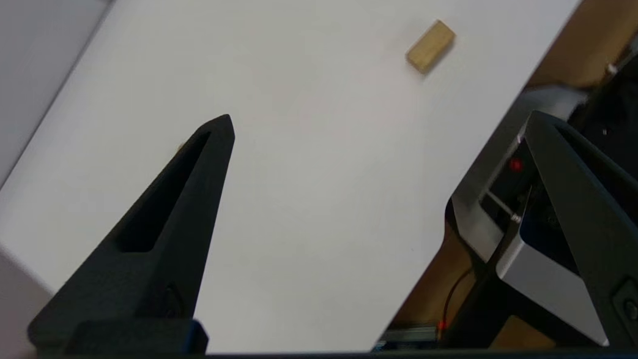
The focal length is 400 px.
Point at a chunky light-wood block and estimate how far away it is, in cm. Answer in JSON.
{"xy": [427, 48], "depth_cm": 48.1}
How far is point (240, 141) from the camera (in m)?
0.547
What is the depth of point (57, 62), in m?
0.568
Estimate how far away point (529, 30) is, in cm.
50.3
